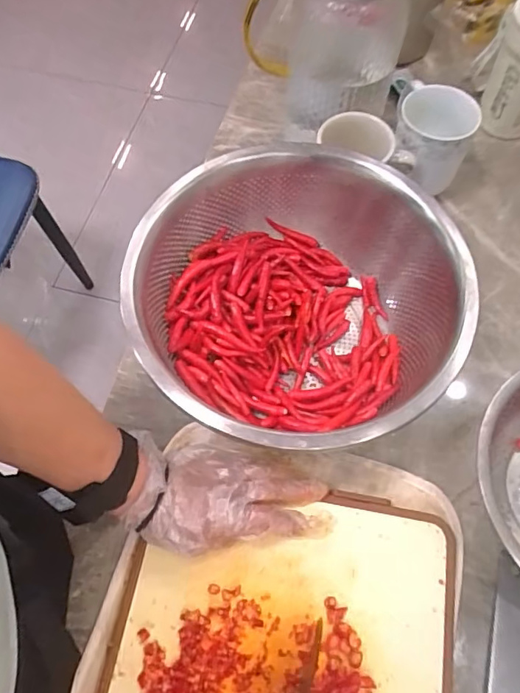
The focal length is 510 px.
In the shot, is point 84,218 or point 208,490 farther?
point 84,218

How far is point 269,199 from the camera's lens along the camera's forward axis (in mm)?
521

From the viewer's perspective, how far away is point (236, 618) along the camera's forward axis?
1.340 ft

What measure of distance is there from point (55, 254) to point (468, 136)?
933mm

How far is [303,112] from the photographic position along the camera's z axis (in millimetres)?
578

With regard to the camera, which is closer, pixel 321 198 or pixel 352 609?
pixel 352 609

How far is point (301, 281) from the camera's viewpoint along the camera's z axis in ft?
1.780

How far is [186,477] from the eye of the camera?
0.415 metres

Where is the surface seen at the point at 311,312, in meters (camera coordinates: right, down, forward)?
(0.053, -0.035, 0.527)

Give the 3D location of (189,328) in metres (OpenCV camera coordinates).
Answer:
(-0.067, -0.017, 0.485)

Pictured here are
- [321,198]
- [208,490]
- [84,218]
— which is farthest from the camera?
[84,218]

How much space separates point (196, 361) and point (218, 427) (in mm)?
114

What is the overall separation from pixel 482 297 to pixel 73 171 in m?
1.580

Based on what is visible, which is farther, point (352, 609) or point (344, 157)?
point (344, 157)

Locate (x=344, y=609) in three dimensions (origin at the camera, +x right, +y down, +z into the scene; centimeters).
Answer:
(6.8, 21.1, 41.0)

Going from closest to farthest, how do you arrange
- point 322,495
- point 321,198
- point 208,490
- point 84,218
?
1. point 208,490
2. point 322,495
3. point 321,198
4. point 84,218

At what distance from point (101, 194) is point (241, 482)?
5.169 ft

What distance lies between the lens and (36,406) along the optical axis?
294mm

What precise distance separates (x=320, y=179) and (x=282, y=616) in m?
0.392

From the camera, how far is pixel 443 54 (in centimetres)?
69.9

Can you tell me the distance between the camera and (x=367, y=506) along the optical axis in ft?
1.462

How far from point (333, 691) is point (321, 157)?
0.447 metres

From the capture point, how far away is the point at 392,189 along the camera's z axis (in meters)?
0.460
